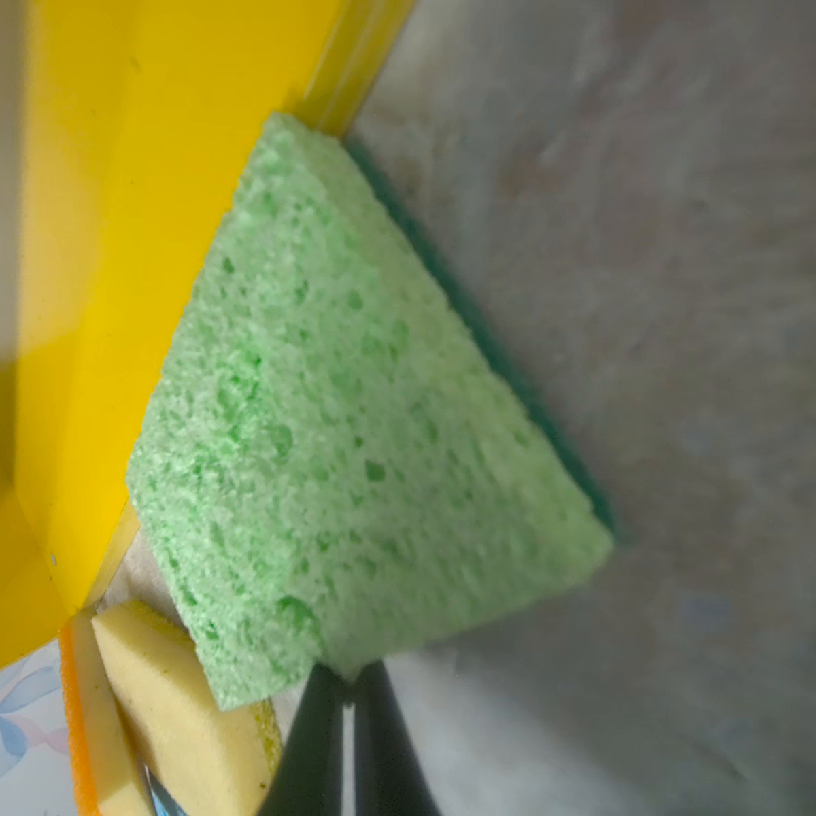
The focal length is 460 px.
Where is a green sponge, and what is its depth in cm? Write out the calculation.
Position in the image: (351, 423)
Endpoints: (233, 198), (425, 643)
Size in the image = sqrt((425 - 233)**2 + (643 - 198)**2) = 485 px
Actual size ~ 7.3 cm
Depth = focal length * actual size / size in the image = 460 * 7.3 / 485 = 6.9 cm
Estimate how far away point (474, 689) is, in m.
0.090
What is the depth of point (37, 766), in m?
0.519
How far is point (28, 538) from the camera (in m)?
0.308
